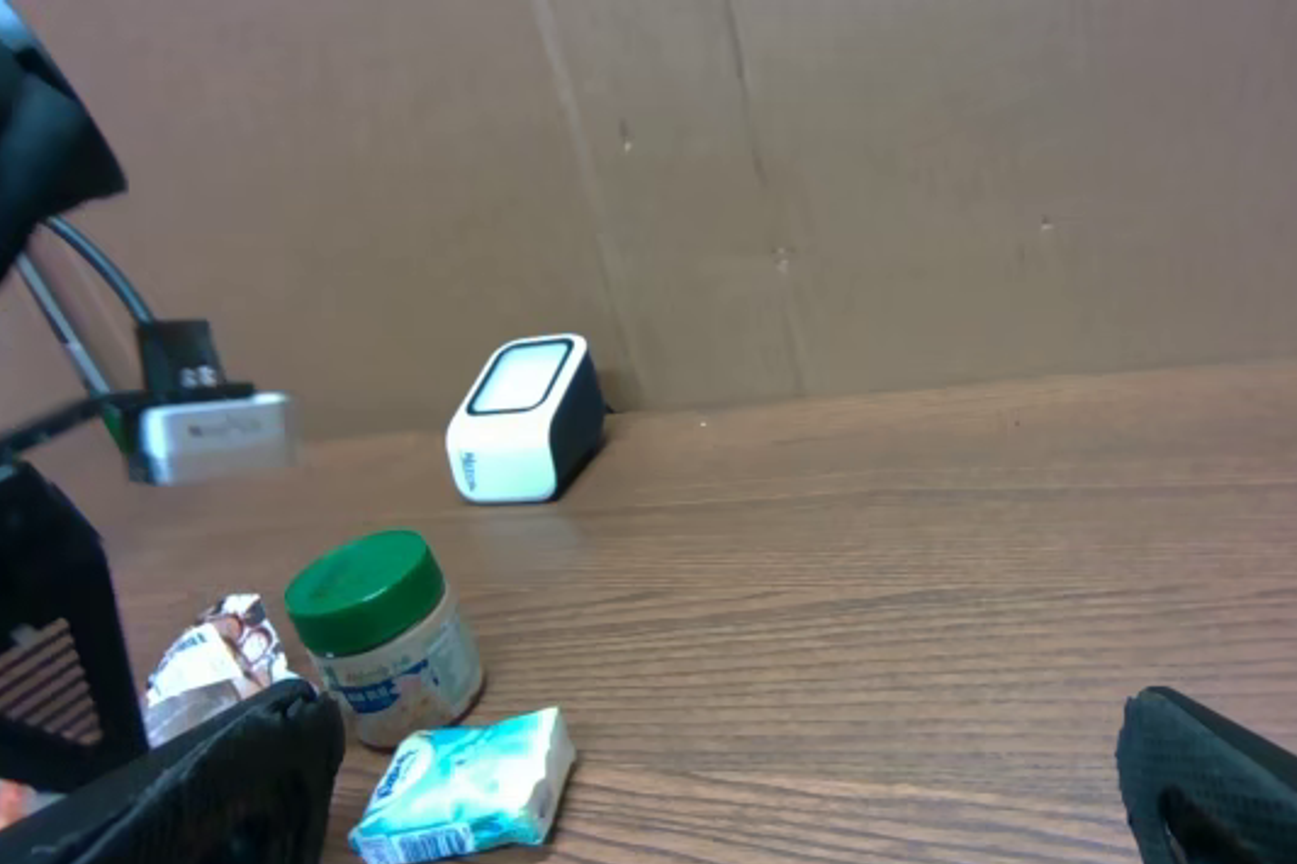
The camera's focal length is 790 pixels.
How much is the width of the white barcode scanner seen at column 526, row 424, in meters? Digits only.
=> 0.117
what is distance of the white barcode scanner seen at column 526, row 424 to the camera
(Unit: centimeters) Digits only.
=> 56.4
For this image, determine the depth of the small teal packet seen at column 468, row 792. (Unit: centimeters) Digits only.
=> 30.1
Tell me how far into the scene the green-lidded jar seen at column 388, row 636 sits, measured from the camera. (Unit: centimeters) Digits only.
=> 34.9
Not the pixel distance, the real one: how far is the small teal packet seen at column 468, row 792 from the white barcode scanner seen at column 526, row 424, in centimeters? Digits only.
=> 30.4
